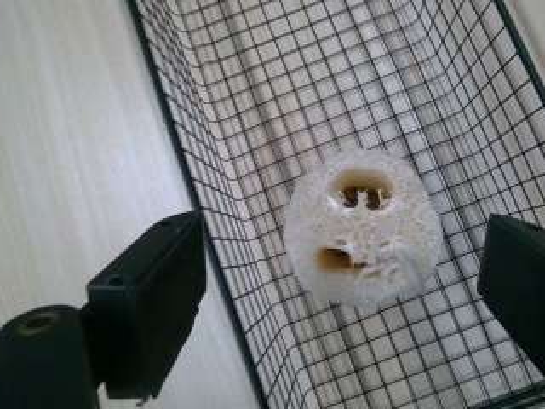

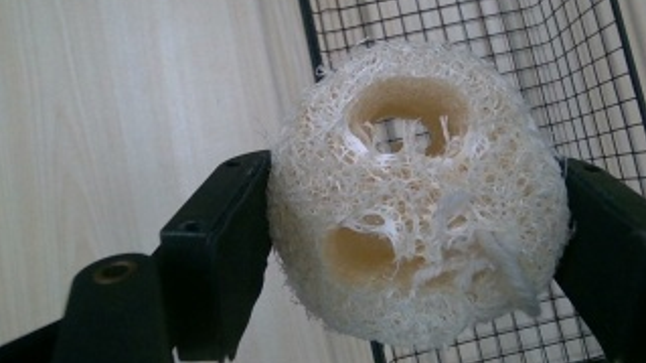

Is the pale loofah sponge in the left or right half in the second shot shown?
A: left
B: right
B
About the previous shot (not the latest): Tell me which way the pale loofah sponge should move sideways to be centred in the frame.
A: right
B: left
B
